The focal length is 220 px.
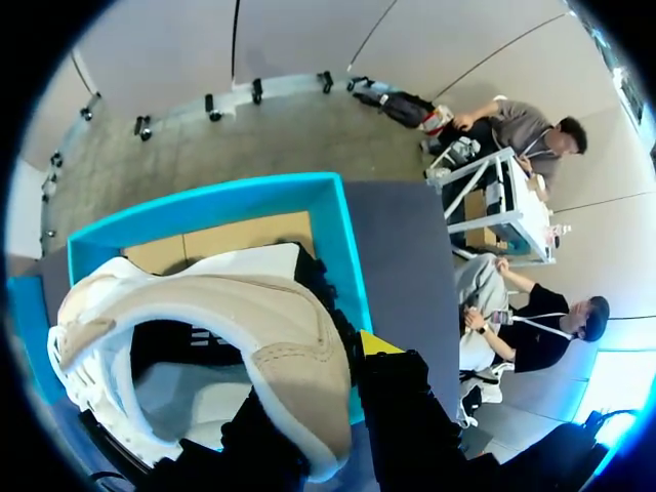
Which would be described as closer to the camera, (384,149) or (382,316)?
(382,316)

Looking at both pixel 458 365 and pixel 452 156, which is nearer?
pixel 458 365

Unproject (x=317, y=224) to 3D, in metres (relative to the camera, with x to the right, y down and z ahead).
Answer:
(-0.036, -0.040, 0.310)

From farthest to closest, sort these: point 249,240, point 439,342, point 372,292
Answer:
1. point 439,342
2. point 372,292
3. point 249,240

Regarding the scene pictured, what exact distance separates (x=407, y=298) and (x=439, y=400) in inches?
12.79

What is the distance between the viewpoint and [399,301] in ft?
1.331

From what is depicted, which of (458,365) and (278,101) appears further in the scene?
(278,101)

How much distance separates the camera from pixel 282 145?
1.105 meters

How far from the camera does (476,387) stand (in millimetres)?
836

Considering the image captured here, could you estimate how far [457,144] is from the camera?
5.233ft

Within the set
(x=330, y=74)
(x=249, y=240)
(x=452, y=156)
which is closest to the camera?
(x=249, y=240)

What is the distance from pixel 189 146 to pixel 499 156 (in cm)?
173.2

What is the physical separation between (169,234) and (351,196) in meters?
0.321

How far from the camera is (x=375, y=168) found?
1.319 metres

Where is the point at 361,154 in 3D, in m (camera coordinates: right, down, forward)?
(0.122, -0.633, 1.292)

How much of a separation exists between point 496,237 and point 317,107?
1.380m

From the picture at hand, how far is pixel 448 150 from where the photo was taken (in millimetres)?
1420

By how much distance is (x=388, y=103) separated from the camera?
1377mm

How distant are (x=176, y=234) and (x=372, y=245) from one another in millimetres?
340

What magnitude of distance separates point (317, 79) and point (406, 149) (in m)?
0.876

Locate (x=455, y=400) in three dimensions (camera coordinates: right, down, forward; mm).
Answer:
(334, 437, 462)

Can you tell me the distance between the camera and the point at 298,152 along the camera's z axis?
1.137 metres

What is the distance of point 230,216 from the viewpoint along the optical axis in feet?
0.879
